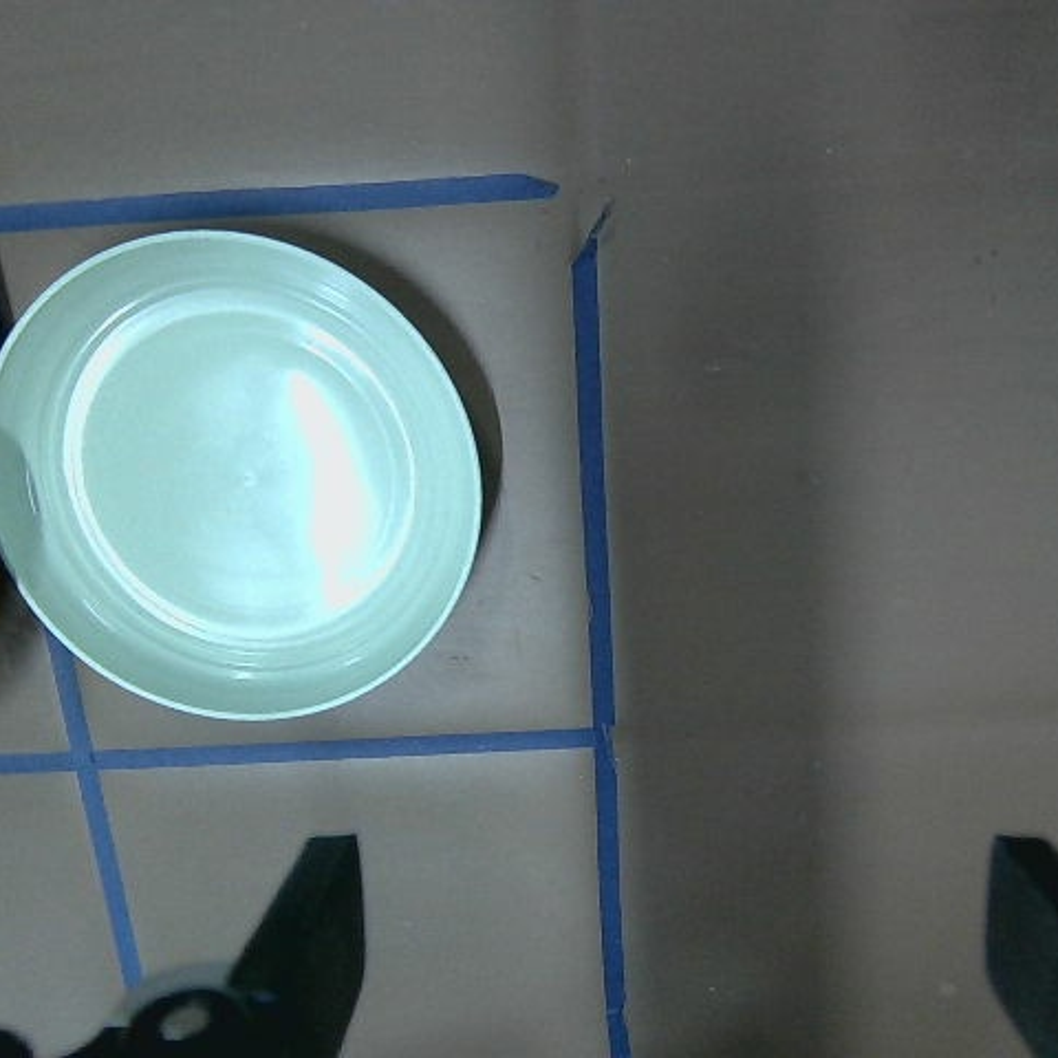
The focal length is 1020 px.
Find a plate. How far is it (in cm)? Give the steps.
Pixel: (232, 457)
Edges: (230, 234), (230, 717)
Apparent size = 717 - 234 = 483 px
Actual size ~ 19.7 cm
Depth = focal length * actual size / apparent size = 1020 * 19.7 / 483 = 41.6 cm
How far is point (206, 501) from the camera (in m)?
0.422
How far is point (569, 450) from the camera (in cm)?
42.1
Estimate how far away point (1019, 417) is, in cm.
41.8
